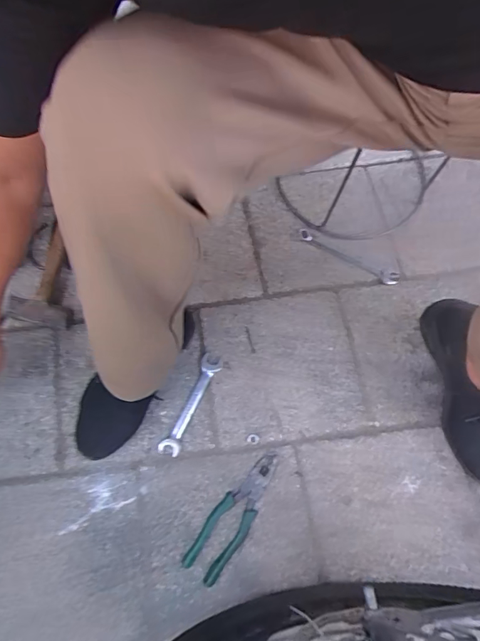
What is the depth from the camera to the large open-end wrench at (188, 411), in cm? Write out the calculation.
Opposite edges: (216, 355), (166, 454)
Real span across the line of sight ≈ 18.2 cm
Apparent span = √((216 - 166)² + (454 - 355)²) = 111 px
Focal length ≈ 430 px
Distance from the camera = focal length · real span / apparent span = 430 · 18.2 / 111 = 70.5 cm
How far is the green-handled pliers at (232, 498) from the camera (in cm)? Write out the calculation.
Opposite edges: (266, 453), (190, 567)
Real span across the line of sight ≈ 20.5 cm
Apparent span = √((266 - 190)² + (567 - 453)²) = 137 px
Distance from the camera = focal length · real span / apparent span = 430 · 20.5 / 137 = 64.3 cm
